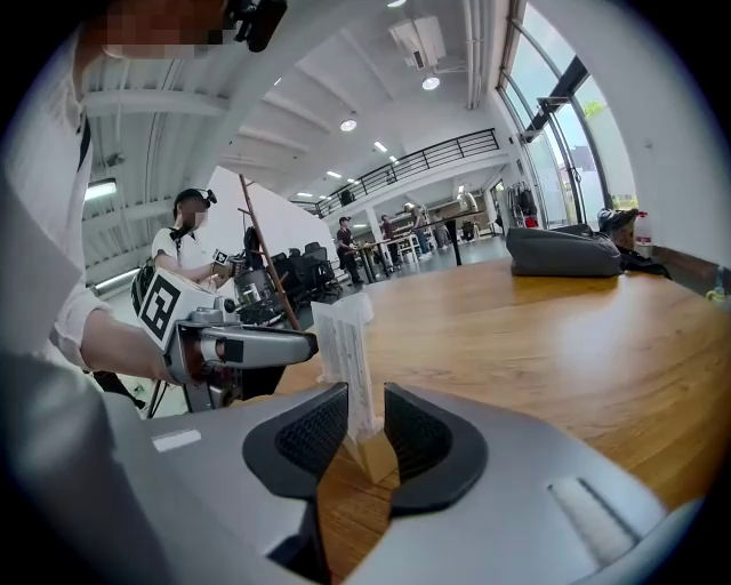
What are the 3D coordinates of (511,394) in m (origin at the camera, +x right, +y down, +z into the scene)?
(0.154, 0.105, 0.136)

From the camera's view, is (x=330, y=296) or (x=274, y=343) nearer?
(x=274, y=343)

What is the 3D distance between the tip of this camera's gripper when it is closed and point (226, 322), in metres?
0.172

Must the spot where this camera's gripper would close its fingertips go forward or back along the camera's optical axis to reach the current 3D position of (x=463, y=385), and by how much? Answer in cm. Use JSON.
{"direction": "forward", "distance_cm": 6.8}

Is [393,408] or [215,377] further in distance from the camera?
[215,377]

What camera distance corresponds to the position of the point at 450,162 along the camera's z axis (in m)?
4.380

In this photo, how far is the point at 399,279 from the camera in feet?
2.712

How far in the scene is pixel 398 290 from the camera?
2.112 ft

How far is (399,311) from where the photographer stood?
17.90 inches

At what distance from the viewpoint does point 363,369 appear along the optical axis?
10.3 cm

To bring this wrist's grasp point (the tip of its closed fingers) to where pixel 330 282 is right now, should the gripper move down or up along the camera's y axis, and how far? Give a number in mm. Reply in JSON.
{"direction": "up", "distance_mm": 325}

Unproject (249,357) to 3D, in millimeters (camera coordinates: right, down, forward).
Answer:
(-102, 54, 130)

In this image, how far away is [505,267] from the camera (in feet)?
1.614

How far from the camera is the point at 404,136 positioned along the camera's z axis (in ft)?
14.067

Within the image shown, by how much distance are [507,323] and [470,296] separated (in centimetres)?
15.8

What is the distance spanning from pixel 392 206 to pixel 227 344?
674.5 centimetres

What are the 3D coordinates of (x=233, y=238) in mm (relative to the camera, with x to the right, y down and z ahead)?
(-2167, -945, 2350)

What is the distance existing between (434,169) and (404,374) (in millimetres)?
6490

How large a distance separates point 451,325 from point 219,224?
3309 millimetres

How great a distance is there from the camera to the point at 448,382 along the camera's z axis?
0.619ft

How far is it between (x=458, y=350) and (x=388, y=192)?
258.61 inches

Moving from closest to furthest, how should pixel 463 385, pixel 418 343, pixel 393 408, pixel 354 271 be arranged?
pixel 393 408 < pixel 463 385 < pixel 418 343 < pixel 354 271

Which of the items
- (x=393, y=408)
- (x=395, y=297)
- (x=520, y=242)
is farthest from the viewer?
(x=395, y=297)

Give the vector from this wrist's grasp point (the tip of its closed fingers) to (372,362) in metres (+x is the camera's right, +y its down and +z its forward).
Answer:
(0.019, 0.060, 0.173)

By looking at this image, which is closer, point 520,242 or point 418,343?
point 418,343

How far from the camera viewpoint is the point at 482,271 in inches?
21.17

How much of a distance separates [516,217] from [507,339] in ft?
17.017
